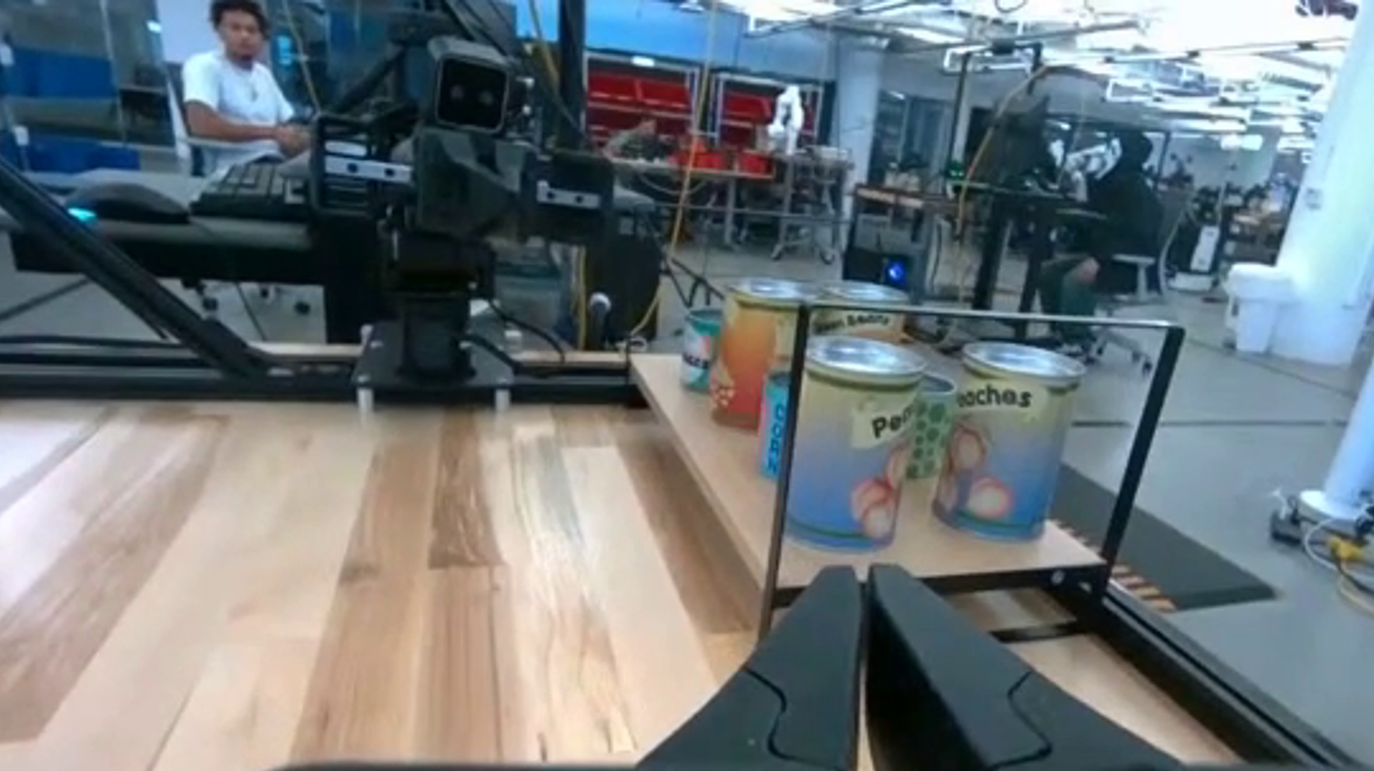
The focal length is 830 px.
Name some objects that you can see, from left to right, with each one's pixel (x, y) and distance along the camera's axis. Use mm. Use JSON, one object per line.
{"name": "black computer mouse", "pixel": [115, 199], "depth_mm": 950}
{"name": "black keyboard", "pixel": [263, 192], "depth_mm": 1079}
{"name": "red storage bin", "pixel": [614, 87], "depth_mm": 4218}
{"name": "red storage bin", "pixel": [660, 95], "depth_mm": 4279}
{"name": "small teal can", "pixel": [703, 324], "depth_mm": 660}
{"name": "orange can", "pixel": [759, 316], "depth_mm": 561}
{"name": "small teal can", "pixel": [772, 436], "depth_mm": 514}
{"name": "small teal can", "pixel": [858, 395], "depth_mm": 407}
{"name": "green patterned can", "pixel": [937, 395], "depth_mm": 484}
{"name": "small teal can", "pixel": [1003, 459], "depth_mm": 463}
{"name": "black office chair", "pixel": [1174, 204], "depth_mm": 4360}
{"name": "white bucket", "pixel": [1258, 293], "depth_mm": 4314}

